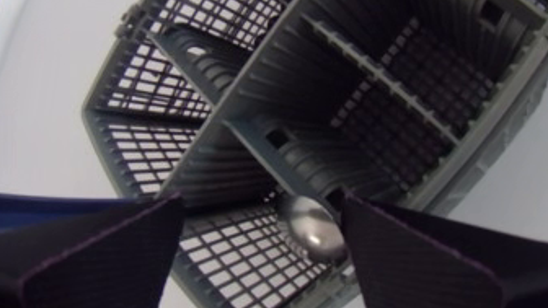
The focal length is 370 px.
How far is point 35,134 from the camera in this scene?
44.8 centimetres

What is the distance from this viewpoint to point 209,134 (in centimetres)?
14.1

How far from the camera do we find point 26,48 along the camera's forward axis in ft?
1.563

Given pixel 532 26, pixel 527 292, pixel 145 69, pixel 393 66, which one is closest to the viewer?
pixel 527 292

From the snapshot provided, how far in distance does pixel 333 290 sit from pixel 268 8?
163 mm

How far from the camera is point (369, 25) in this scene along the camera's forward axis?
0.164m

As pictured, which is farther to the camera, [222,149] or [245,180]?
[245,180]

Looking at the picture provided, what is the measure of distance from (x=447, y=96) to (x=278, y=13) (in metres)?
0.113

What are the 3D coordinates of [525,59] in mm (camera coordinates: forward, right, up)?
(87, 74, 26)

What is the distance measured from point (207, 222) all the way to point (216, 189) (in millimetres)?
18

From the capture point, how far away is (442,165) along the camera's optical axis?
0.099 meters

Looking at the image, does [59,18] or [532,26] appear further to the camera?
[59,18]

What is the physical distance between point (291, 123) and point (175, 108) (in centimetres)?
8.7

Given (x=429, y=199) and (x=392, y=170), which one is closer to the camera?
(x=429, y=199)

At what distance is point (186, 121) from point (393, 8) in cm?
14.1

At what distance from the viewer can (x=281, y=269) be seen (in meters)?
0.187

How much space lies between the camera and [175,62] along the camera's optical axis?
0.161 meters

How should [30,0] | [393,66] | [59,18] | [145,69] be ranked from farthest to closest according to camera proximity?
[30,0]
[59,18]
[393,66]
[145,69]

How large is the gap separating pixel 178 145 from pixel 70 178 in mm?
258

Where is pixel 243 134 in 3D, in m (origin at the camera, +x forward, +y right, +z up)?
(0.140, -0.011, 0.007)

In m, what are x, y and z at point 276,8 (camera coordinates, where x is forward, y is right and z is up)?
(0.210, 0.002, 0.087)

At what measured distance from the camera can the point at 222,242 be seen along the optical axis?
0.190 m

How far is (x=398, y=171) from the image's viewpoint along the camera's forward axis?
21.0 cm
